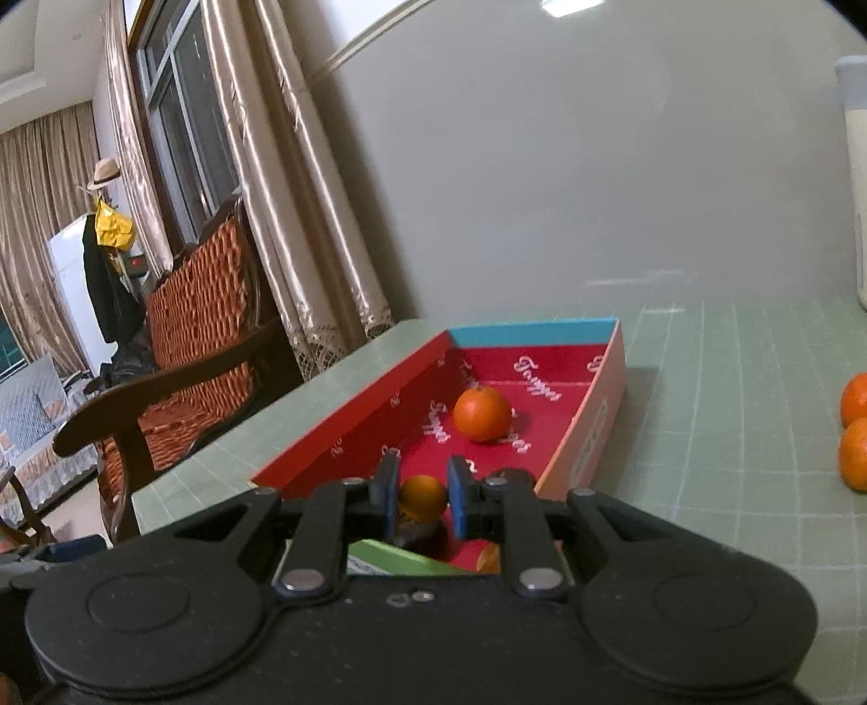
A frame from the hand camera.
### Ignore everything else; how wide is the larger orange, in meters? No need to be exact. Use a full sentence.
The true width of the larger orange is 0.04 m.

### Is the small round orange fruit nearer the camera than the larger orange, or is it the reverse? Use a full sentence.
In the depth comparison of the small round orange fruit and the larger orange, the closer one is the small round orange fruit.

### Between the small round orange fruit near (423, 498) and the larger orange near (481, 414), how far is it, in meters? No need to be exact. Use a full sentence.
distance from the larger orange to the small round orange fruit is roughly 0.16 m

